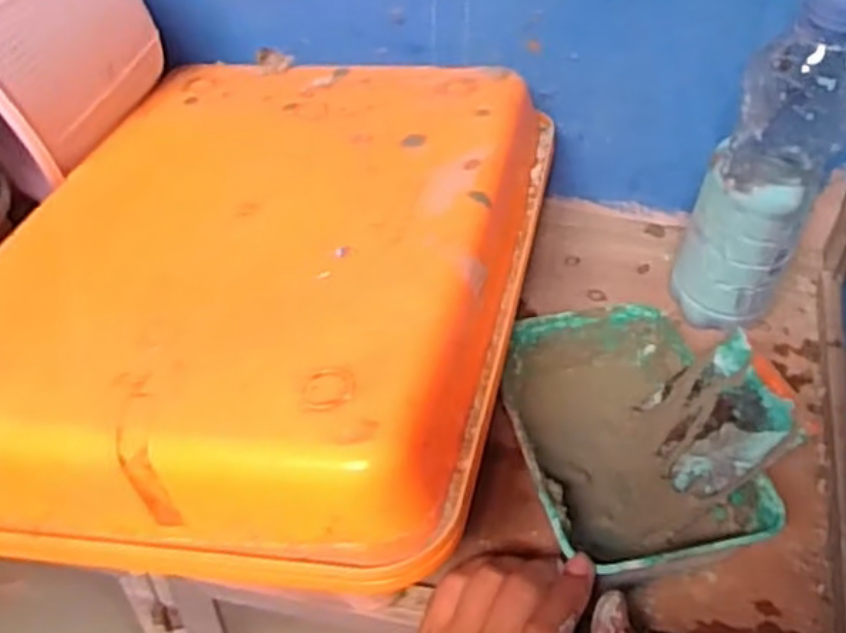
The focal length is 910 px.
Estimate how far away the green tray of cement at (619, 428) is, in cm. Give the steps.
Opposite edges: (511, 426), (799, 426)
Real span ≈ 15.6 cm
Span in pixels = 799 - 511 = 288 px
Depth = focal length · real span / span in pixels = 910 · 15.6 / 288 = 49.3 cm
